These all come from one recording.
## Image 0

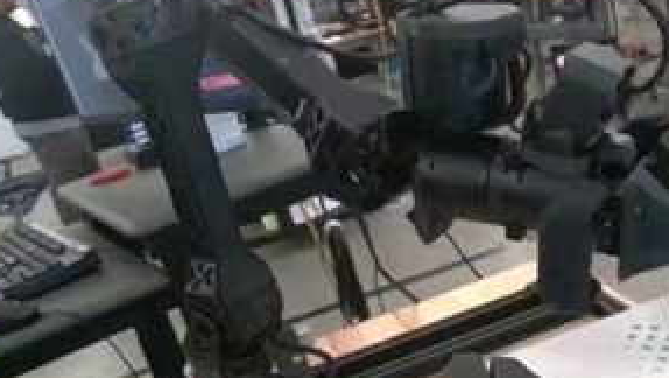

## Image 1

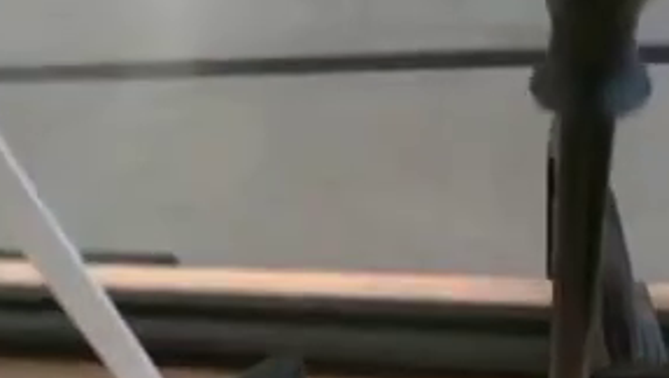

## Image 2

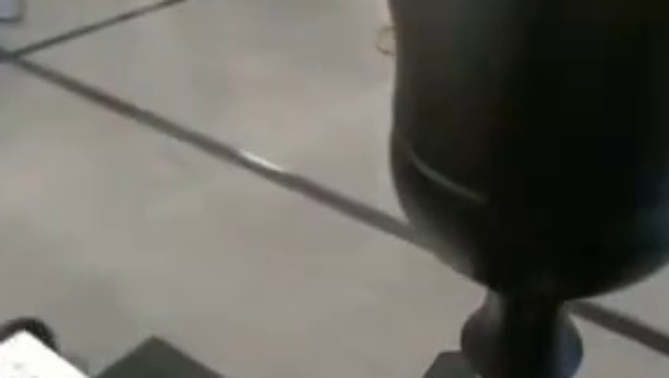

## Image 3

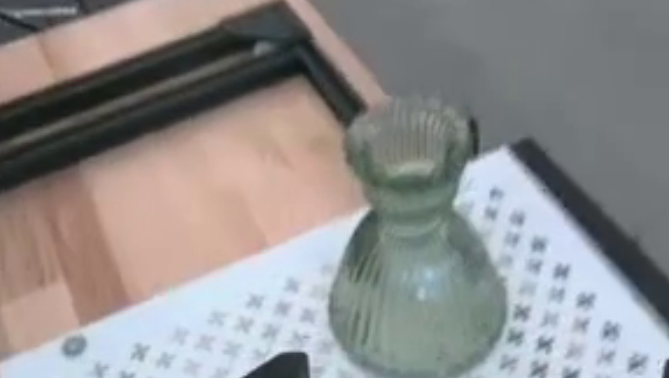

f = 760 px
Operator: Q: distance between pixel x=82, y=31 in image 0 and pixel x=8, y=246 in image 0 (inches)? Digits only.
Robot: 15
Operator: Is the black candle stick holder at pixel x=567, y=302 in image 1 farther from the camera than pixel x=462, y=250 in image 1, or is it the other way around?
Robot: pixel x=462, y=250 in image 1
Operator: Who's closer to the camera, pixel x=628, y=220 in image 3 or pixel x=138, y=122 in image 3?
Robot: pixel x=138, y=122 in image 3
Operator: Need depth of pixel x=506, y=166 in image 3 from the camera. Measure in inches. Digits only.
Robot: 13
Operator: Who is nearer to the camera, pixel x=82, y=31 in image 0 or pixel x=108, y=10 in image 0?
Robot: pixel x=108, y=10 in image 0
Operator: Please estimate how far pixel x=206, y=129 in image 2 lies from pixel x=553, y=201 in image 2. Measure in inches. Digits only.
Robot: 109
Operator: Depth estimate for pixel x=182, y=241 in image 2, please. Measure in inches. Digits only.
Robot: 87
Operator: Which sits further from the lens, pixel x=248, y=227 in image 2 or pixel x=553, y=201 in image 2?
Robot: pixel x=248, y=227 in image 2
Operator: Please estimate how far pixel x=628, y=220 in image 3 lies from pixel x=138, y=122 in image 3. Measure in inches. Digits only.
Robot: 48
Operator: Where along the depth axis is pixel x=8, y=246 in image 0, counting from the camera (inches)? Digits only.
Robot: 54
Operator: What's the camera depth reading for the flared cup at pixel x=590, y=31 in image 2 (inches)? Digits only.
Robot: 2
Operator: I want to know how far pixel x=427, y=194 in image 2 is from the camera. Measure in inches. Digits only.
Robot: 3
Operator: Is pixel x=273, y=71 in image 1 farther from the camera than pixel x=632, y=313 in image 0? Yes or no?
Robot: Yes.
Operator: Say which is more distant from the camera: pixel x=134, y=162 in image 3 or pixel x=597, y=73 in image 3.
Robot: pixel x=597, y=73 in image 3
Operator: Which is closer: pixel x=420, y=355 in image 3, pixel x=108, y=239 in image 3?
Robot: pixel x=420, y=355 in image 3
